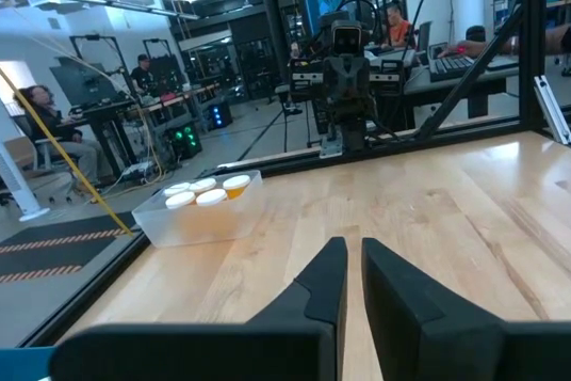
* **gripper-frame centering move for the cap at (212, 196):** Left 17.7 cm / down 12.4 cm.
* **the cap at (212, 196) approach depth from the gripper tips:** 38.6 cm.
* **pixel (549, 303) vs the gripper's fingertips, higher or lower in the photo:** Lower.
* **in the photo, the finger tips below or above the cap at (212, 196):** Below.
